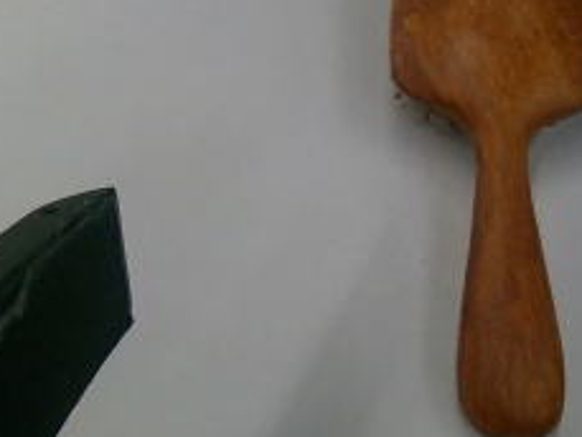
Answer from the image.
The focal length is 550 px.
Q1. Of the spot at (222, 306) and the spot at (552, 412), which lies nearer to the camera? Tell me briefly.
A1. the spot at (552, 412)

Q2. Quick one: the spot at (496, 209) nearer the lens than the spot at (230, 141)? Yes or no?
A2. yes

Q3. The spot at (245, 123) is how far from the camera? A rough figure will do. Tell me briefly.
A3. Depth: 236 millimeters.

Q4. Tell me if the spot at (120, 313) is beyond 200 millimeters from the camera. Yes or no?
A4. no

